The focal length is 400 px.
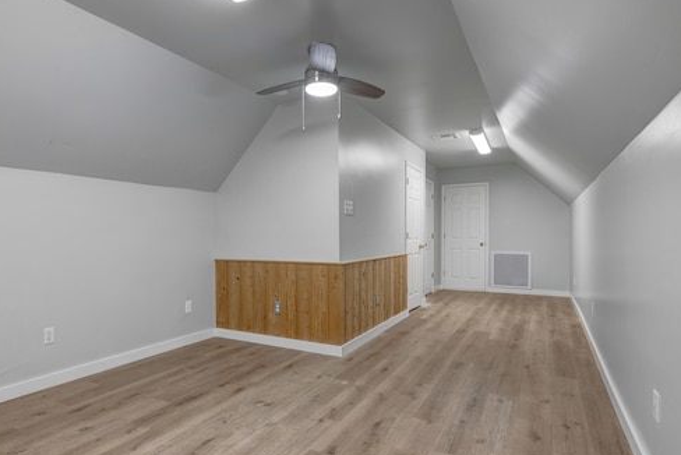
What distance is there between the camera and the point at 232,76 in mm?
3213

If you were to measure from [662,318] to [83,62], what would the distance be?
10.8ft

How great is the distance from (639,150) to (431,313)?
3903mm

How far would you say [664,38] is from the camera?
1.18 m

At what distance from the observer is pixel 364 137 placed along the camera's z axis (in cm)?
422

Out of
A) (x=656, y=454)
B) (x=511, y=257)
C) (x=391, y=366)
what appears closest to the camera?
(x=656, y=454)

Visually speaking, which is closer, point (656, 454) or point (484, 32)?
point (656, 454)

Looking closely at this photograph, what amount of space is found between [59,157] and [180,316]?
185 centimetres

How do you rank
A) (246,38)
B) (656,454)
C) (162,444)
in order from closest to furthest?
(656,454)
(162,444)
(246,38)

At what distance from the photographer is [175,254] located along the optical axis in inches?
152

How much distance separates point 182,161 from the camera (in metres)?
3.66

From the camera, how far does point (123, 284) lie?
3.37 m

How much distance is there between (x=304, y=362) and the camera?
3.46 meters

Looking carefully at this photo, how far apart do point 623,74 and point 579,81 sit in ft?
1.07

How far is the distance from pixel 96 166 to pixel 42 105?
694 millimetres

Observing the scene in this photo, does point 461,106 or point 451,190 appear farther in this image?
point 451,190

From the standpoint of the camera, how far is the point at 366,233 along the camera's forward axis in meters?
4.27

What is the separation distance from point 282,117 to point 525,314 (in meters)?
4.18

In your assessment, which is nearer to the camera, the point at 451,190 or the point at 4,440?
the point at 4,440

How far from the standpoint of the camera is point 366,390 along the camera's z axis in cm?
286

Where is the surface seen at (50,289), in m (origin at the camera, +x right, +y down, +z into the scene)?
(-2.18, 0.47, 2.84)

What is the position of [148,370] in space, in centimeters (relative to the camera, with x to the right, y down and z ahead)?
(-161, 119, 319)

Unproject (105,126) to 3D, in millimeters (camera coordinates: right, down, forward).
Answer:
(-1756, -751, 2864)
